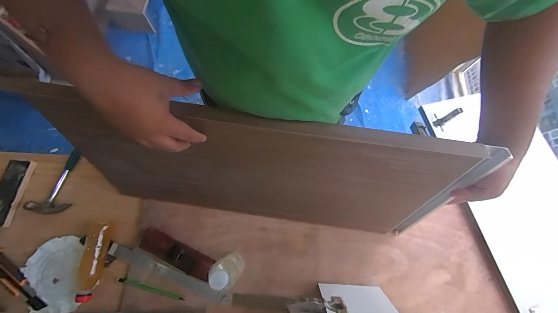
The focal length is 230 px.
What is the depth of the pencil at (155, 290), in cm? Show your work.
Edges: (118, 279), (184, 298)
True size across the line of sight: about 16.6 cm
Size in the image = sqrt((184 - 118)^2 + (298 - 279)^2) = 69 px
Depth = focal length * true size / size in the image = 230 * 16.6 / 69 = 55.3 cm
